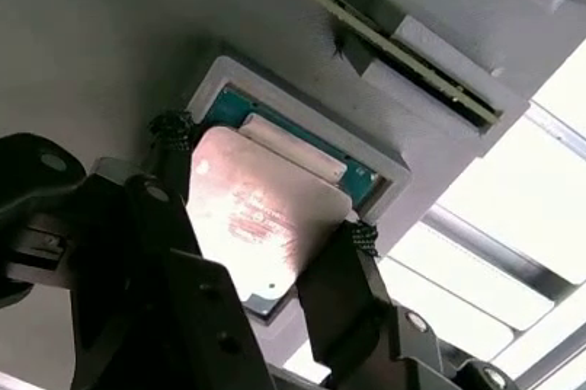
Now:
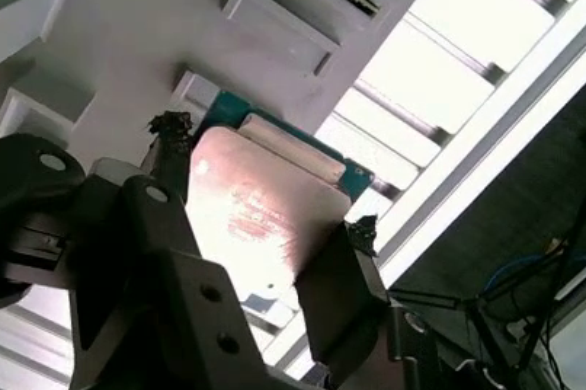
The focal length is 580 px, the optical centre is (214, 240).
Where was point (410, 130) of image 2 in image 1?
[507, 280]
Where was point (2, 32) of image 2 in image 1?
out of view
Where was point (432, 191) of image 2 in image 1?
[532, 364]
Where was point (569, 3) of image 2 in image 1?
out of view
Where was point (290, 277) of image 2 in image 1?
moved
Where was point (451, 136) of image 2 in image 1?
[572, 287]
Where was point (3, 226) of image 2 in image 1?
on the gripper
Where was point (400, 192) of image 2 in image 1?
hidden
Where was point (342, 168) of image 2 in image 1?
moved
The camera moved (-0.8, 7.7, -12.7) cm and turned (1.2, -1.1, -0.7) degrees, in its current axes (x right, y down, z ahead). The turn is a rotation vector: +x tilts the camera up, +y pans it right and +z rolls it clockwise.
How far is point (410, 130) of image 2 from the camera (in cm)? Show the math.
In image 1: (507, 280)
Lens distortion: small
Corrected for the turn = (507, 280) rotated by (-1.2, 1.1, 0.7) degrees = (521, 296)
Parallax in y = 296 - 130 = 166 px
Pixels from centre = 296 - 240 = 56 px
Depth = (focal length × move down - pixels from centre × move ahead) / parallax = (580 × 7.7 - 56 × (-12.7)) / 166 = (4466 - (-711.2)) / 166 = 5177.2 / 166 = 31.2 cm
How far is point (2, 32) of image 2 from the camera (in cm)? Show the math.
In image 1: out of view, so can't triangulate
Depth by eye ≈ 21.4 cm
